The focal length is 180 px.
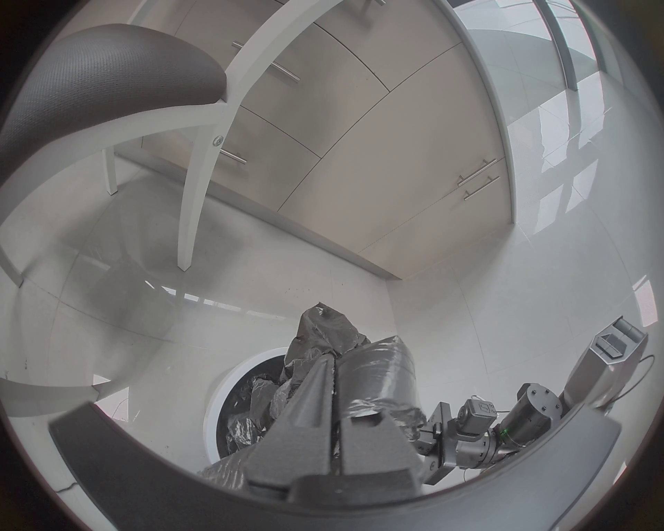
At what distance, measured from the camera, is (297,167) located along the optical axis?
42.3 centimetres

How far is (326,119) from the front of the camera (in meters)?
0.33

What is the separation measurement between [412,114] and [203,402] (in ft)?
2.59

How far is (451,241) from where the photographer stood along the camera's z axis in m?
0.72

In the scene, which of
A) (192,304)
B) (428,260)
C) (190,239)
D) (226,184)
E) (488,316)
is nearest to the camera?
(190,239)

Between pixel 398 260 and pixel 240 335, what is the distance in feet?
2.36

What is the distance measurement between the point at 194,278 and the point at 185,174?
1.095ft

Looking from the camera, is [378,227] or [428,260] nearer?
[378,227]

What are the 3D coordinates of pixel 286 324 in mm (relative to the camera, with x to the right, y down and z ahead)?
(-136, 175, 517)

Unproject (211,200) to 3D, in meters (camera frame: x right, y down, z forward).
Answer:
(-0.400, -0.218, 0.509)

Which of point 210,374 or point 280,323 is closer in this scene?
point 210,374

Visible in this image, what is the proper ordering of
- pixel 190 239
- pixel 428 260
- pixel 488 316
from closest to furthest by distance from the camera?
pixel 190 239 → pixel 488 316 → pixel 428 260

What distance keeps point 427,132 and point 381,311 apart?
805mm

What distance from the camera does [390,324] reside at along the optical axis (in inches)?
36.04

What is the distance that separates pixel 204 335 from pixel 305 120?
21.16 inches

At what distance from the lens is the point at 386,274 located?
1038mm

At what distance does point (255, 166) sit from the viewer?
403 mm

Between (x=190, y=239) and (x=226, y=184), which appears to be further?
(x=226, y=184)

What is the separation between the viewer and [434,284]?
85.4cm

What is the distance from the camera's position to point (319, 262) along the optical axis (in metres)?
0.75

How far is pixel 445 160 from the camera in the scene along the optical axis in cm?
40.5

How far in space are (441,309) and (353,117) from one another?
86.8 cm

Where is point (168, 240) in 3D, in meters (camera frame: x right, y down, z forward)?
(-0.429, -0.066, 0.368)
